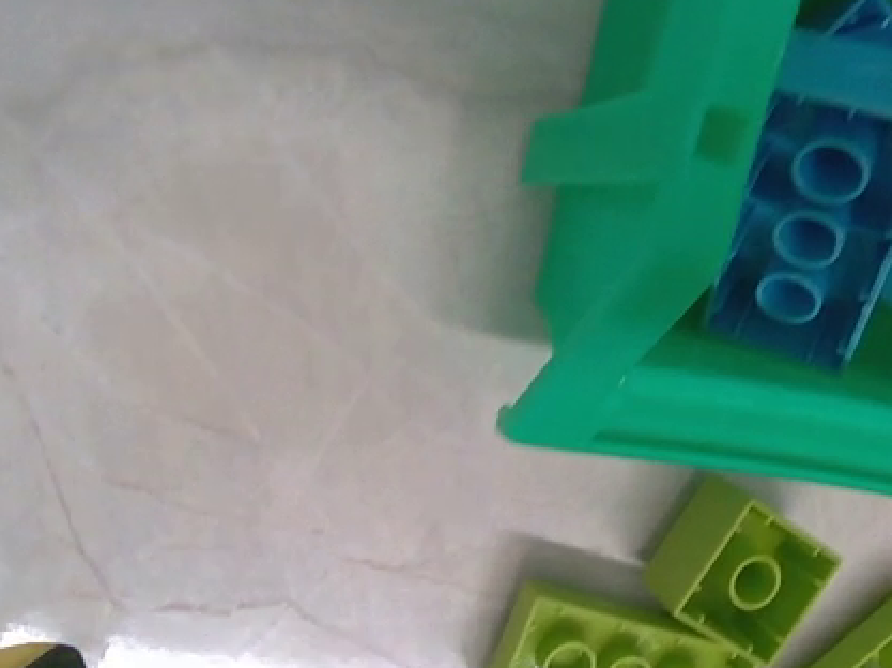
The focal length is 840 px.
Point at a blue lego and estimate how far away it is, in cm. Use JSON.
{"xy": [863, 114], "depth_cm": 14.3}
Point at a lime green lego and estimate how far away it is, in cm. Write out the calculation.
Location: (734, 570)
Edge pixels: (670, 527), (801, 616)
Span in pixels = √((801 - 670)² + (616 - 527)²) = 158 px
Actual span ≈ 3.7 cm
Distance from the camera = focal length · actual span / span in pixels = 840 · 3.7 / 158 = 19.7 cm
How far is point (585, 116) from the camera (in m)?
0.149
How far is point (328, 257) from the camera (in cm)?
17.6
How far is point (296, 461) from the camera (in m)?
0.182
